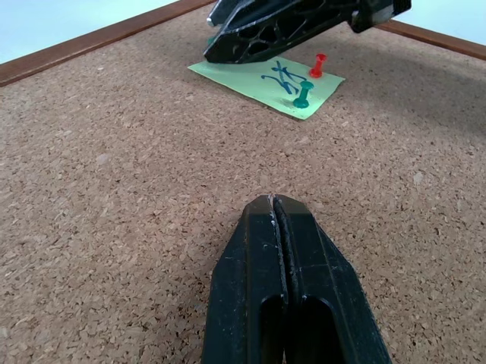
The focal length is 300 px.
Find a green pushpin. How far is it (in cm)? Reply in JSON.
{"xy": [302, 94], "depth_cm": 14.6}
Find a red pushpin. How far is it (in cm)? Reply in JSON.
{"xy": [317, 65], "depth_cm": 16.4}
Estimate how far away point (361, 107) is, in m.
0.153
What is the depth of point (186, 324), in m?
0.082
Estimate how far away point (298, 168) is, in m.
0.123
